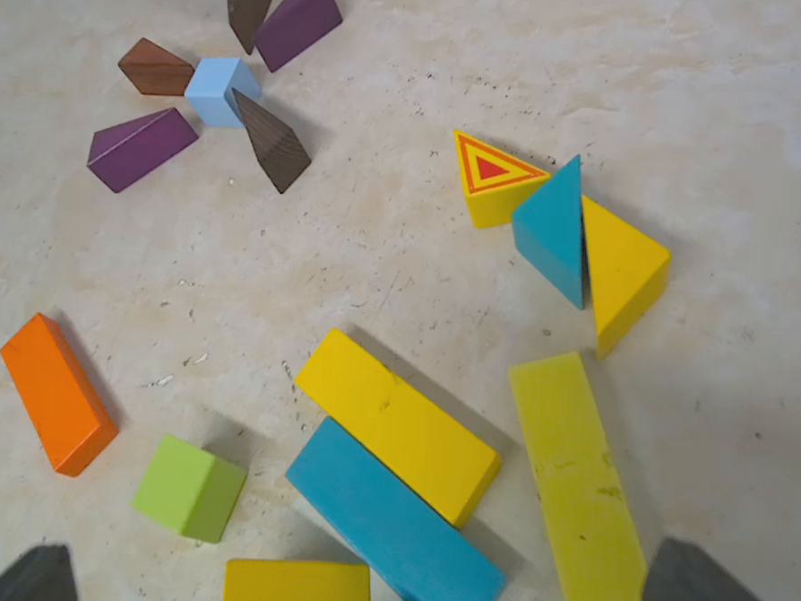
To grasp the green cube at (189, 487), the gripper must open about 4cm.
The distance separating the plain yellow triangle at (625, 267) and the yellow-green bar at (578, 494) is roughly 8cm.
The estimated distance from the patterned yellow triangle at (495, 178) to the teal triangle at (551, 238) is 4cm.
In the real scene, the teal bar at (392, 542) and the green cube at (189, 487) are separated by 8cm, point to point.
